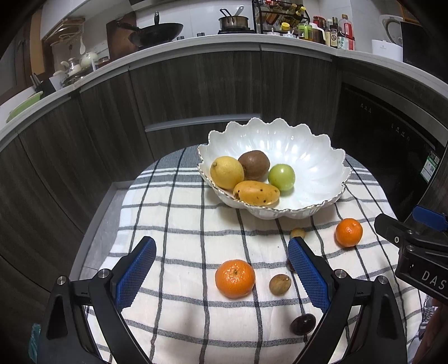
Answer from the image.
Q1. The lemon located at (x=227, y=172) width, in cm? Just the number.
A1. 5.2

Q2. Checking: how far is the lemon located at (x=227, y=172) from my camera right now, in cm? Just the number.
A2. 26.4

